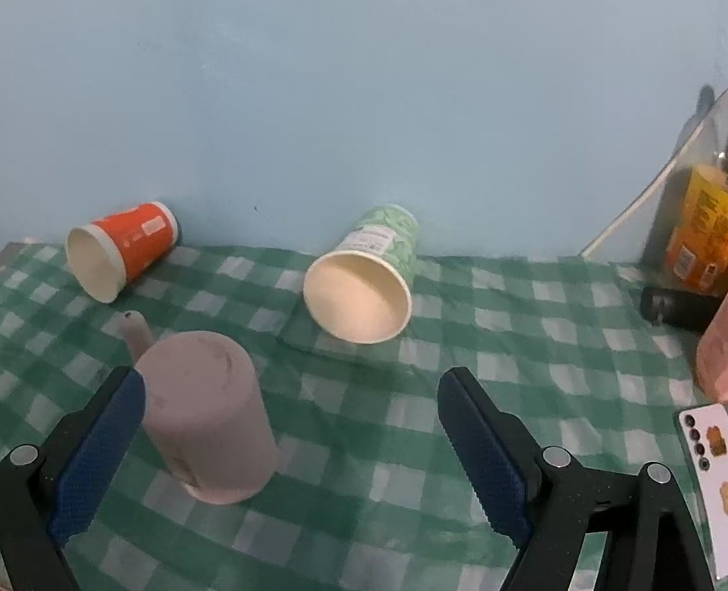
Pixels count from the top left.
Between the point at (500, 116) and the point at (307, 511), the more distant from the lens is the point at (500, 116).
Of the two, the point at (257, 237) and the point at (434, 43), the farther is the point at (257, 237).
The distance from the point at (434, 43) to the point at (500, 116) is 0.092 metres.
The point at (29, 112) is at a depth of 0.329 metres.
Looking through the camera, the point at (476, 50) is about 0.304 metres away.
